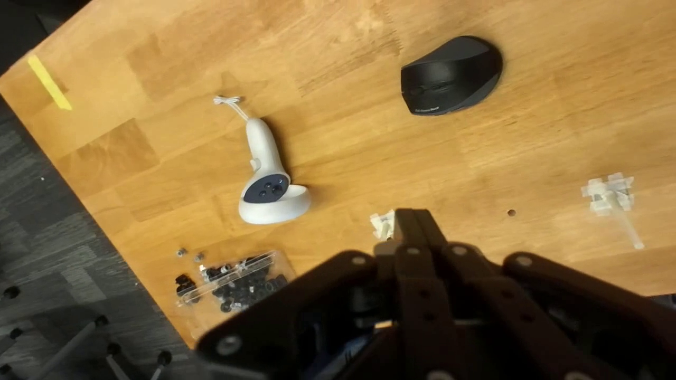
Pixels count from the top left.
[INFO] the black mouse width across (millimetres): 66
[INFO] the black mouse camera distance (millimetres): 390
